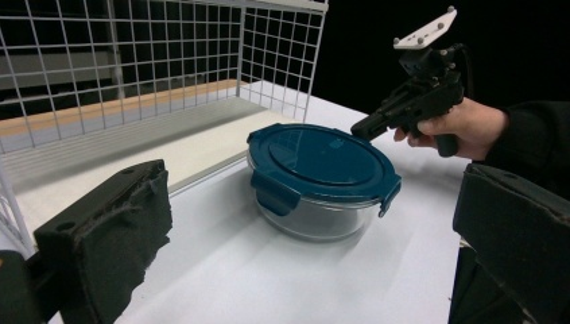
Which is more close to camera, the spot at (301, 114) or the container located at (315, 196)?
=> container located at (315, 196)
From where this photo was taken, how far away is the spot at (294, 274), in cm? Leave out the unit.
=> 24.5
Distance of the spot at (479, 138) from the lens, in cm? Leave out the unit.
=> 36.1
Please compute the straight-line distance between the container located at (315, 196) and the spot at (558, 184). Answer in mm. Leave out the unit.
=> 317
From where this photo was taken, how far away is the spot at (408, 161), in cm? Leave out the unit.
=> 47.1
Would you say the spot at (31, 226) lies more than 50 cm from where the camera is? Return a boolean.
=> false
